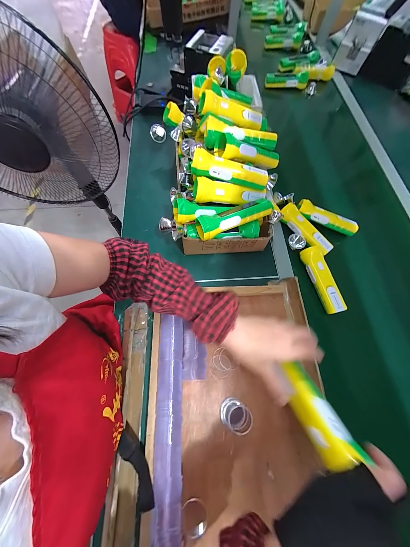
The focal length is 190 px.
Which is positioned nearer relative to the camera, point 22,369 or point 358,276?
point 22,369

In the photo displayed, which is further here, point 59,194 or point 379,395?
point 379,395

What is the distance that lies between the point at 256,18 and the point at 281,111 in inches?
23.97

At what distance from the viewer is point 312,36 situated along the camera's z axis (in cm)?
90.0

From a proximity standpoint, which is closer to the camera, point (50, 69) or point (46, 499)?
point (46, 499)

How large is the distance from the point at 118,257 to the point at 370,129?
52.81 inches

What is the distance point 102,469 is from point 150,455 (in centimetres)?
15.0

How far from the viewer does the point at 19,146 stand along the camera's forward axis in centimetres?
42.2

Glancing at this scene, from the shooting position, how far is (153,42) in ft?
2.677

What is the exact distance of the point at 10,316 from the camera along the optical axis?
0.540ft

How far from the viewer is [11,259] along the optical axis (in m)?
0.172

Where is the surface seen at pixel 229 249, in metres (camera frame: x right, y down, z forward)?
(0.060, -0.060, 0.481)

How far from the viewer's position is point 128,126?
71.7 cm

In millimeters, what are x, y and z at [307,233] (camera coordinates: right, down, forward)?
(271, -105, 514)

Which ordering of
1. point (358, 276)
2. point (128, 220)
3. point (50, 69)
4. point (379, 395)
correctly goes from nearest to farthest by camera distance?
point (50, 69) < point (128, 220) < point (379, 395) < point (358, 276)

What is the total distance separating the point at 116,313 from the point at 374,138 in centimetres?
138.4

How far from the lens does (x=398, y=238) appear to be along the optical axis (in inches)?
41.56

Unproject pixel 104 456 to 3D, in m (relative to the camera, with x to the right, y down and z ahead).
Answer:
(-0.118, 0.213, 0.227)

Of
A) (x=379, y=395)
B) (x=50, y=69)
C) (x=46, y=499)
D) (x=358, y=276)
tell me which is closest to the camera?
(x=46, y=499)

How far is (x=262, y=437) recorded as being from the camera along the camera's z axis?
1.218ft

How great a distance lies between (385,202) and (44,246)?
4.786ft

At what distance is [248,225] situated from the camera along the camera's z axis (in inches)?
17.02

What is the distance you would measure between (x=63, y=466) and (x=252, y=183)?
500 mm
